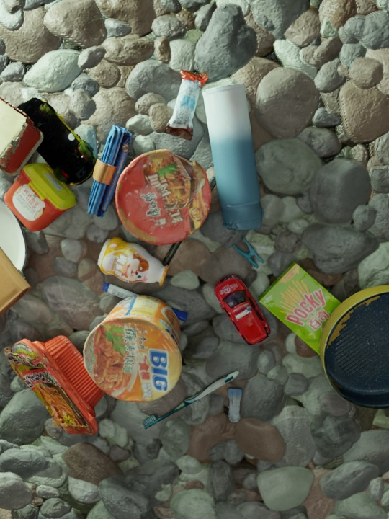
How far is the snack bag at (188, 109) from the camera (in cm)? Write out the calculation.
Endpoints: (194, 72), (178, 136)
True size ~ 10.1 cm
Apparent size = sqrt((194 - 178)**2 + (136 - 72)**2) = 66 px
Focal length ~ 660 px
Depth = focal length * true size / apparent size = 660 * 10.1 / 66 = 101.0 cm
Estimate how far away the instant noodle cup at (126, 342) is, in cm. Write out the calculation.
Endpoints: (136, 295), (136, 402)
True size ~ 16.9 cm
Apparent size = 402 - 295 = 107 px
Depth = focal length * true size / apparent size = 660 * 16.9 / 107 = 104.2 cm
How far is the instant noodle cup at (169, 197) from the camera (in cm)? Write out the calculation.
Endpoints: (115, 197), (211, 197)
True size ~ 14.4 cm
Apparent size = 211 - 115 = 96 px
Depth = focal length * true size / apparent size = 660 * 14.4 / 96 = 99.0 cm
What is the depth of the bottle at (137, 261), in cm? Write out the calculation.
Endpoints: (100, 250), (166, 275)
True size ~ 11.1 cm
Apparent size = sqrt((166 - 100)**2 + (275 - 250)**2) = 71 px
Depth = focal length * true size / apparent size = 660 * 11.1 / 71 = 103.2 cm
